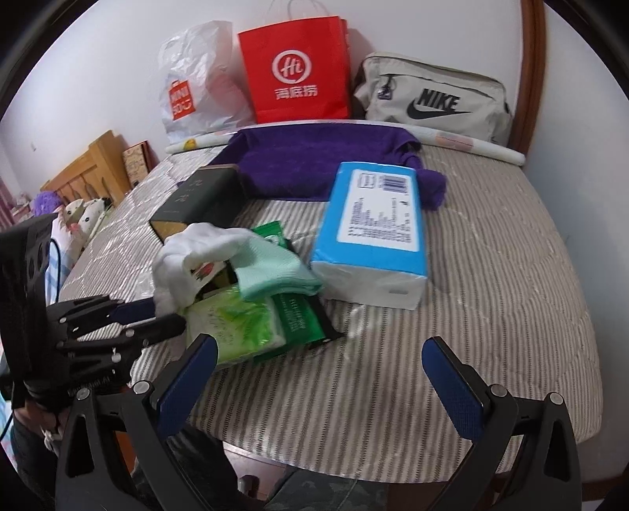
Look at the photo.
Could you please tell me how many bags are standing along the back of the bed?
There are three bags standing along the back.
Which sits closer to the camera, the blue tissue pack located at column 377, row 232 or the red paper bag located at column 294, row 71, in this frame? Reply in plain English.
Closer: the blue tissue pack
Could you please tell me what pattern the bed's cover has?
Thin stripes
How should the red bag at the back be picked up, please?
Gently, by its handles
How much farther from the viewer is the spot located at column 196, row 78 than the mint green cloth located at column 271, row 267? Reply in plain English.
My estimate is 19.5 centimeters.
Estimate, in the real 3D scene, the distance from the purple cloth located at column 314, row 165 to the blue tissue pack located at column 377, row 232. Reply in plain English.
Somewhere around 23.6 centimeters.
